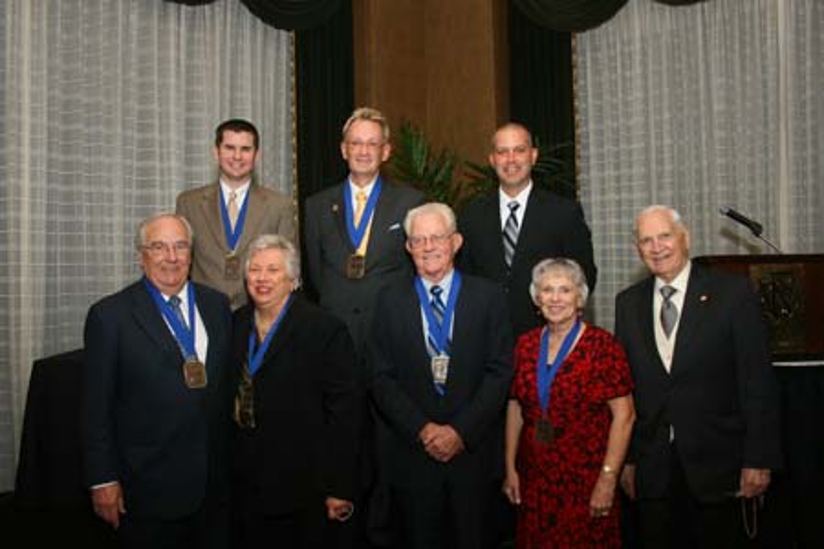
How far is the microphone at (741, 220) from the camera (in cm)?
385.2
